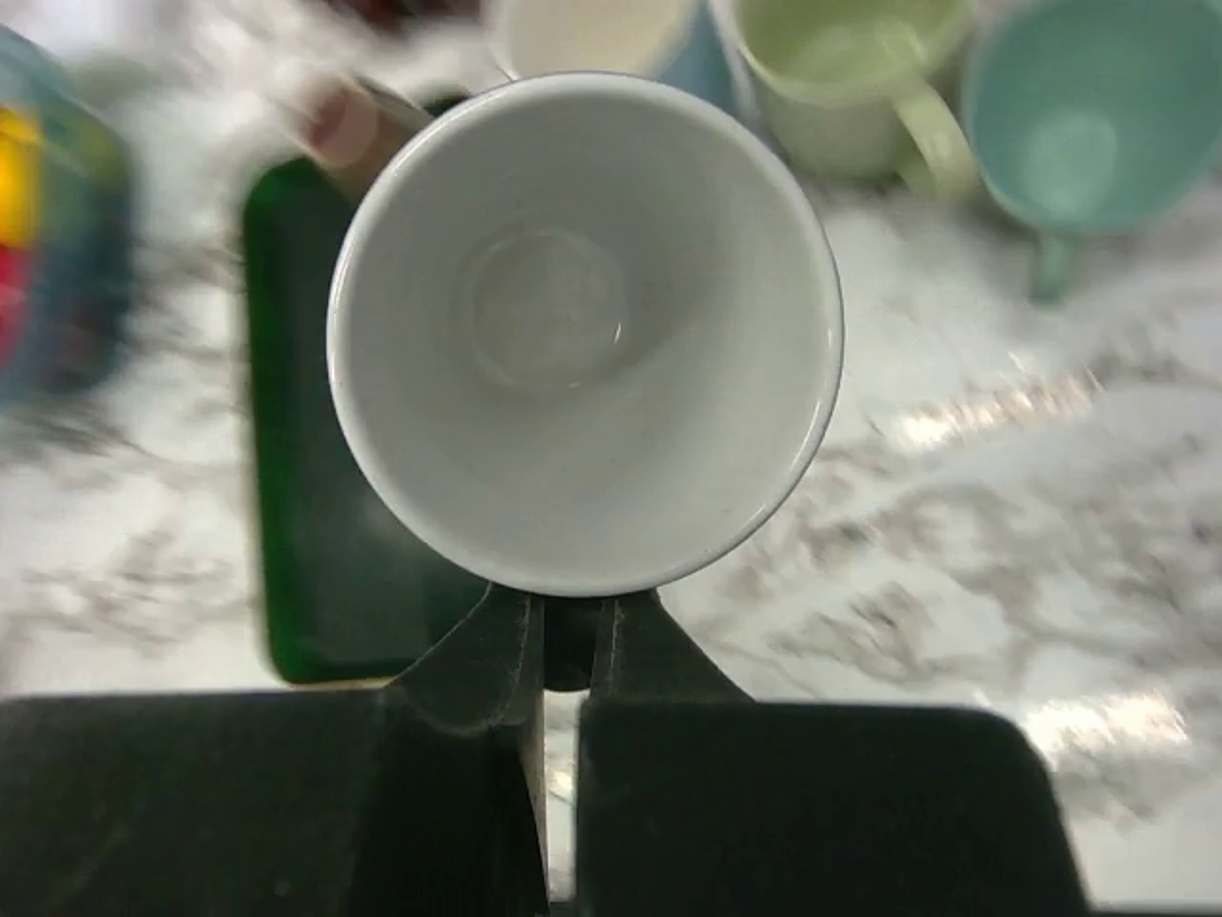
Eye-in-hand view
A point further along the ray from the mug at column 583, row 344 past the teal cup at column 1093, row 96 lies on which side of the teal cup, left or right?
Answer: Right
To slide the teal cup away from the mug, which way do I push it, right or left, from the camera's view?
Answer: Right
